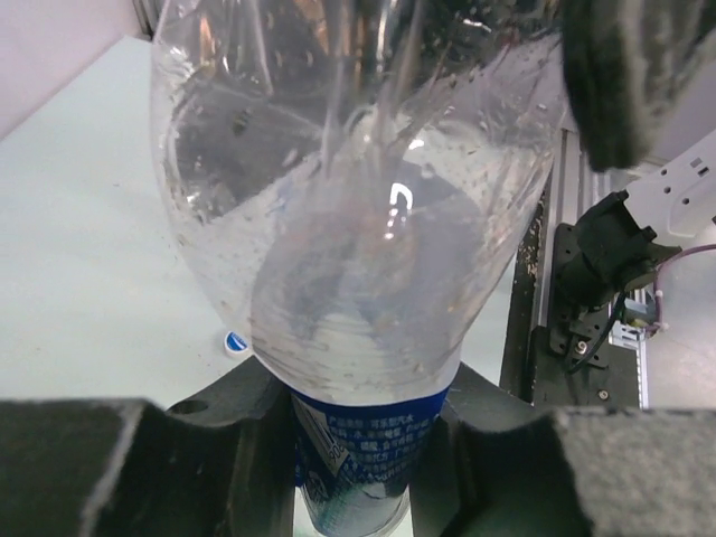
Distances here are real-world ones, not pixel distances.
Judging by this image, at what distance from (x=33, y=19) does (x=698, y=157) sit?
2.604 feet

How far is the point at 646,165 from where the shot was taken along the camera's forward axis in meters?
0.699

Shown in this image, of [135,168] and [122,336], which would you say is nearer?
[122,336]

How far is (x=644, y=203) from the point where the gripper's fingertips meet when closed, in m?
0.386

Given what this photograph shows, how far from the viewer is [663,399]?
48.6cm

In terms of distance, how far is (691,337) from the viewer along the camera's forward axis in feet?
1.752

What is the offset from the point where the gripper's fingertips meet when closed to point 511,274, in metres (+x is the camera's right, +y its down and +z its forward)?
(0.194, -0.014, 0.411)

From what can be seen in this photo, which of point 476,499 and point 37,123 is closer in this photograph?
point 476,499

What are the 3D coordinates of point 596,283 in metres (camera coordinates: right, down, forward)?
(0.266, 0.013, 0.491)

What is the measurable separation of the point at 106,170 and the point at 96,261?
0.476 ft

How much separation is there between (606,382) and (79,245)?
62.5cm

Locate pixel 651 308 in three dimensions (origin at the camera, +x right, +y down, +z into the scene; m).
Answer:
(0.364, 0.045, 0.544)

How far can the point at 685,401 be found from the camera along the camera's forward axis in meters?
0.487

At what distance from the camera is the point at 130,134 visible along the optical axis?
61.3 centimetres

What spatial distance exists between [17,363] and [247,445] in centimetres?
49.3

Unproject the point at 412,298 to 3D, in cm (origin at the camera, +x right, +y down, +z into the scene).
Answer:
(0.6, 0.3, 5.6)

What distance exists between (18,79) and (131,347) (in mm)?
423

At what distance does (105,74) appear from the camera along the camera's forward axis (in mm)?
676

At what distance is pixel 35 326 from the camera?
17.87 inches

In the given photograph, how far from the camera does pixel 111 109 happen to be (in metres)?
0.636

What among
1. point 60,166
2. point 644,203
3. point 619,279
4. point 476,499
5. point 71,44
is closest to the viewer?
point 476,499

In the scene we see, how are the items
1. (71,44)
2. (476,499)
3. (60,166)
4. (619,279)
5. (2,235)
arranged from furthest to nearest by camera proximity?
(71,44), (60,166), (2,235), (619,279), (476,499)

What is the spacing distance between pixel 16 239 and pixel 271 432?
1.884 ft

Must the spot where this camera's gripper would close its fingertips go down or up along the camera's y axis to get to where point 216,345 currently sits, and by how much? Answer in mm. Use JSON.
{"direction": "down", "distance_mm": 60}

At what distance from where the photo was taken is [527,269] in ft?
1.875

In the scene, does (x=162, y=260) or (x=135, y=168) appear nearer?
(x=162, y=260)

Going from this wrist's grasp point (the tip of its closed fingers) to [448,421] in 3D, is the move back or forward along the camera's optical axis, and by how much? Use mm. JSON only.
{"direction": "back", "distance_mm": 80}
